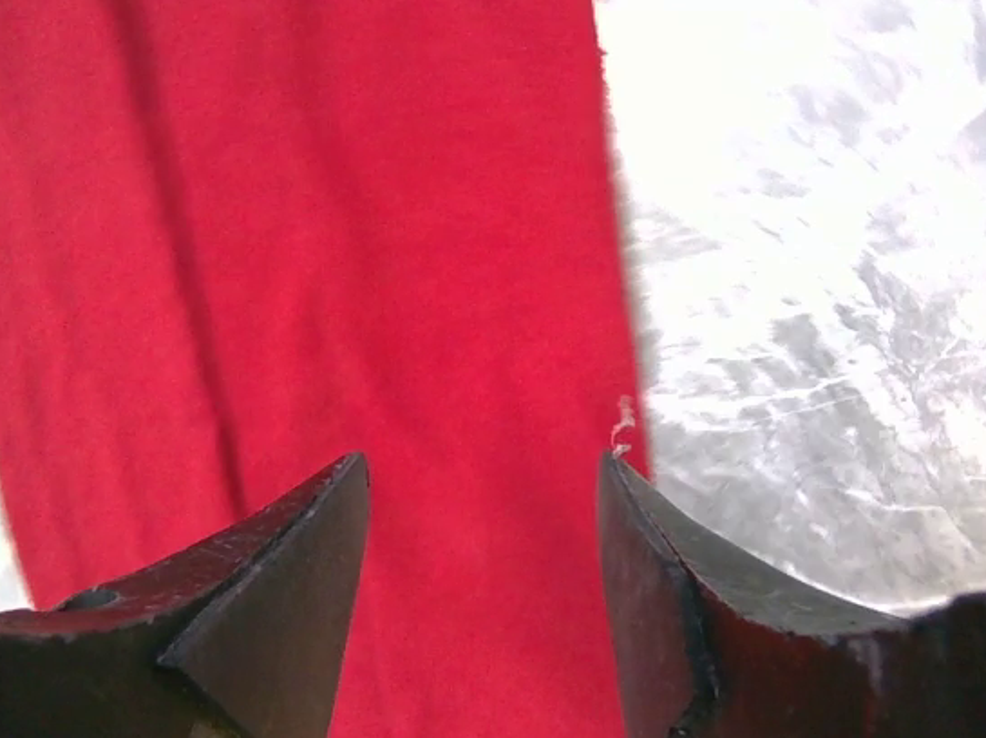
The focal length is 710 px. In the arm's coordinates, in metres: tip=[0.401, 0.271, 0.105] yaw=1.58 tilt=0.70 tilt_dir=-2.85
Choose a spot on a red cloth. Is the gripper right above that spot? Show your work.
Red cloth: pixel (266, 214)
Where the gripper would land: (553, 386)
Offset right in the image ≈ -0.097 m
Offset up in the image ≈ 0.057 m
Image right, in the arm's axes = (cos(yaw), sin(yaw)) = (cos(1.58), sin(1.58)) = (-0.009, 1.000)
Image up, in the arm's axes = (-sin(yaw), cos(yaw)) = (-1.000, -0.009)
Move = offset right × image right + offset up × image up = -0.097 × (-0.009, 1.000) + 0.057 × (-1.000, -0.009) = (-0.056, -0.098) m
Target = tip + move = (0.401, 0.271) + (-0.056, -0.098) = (0.345, 0.173) m
Distance to move = √((-0.056)² + (-0.098)²) = 0.113 m
Lined up (within 0.02 m)? 0.113 ≥ 0.02, so no
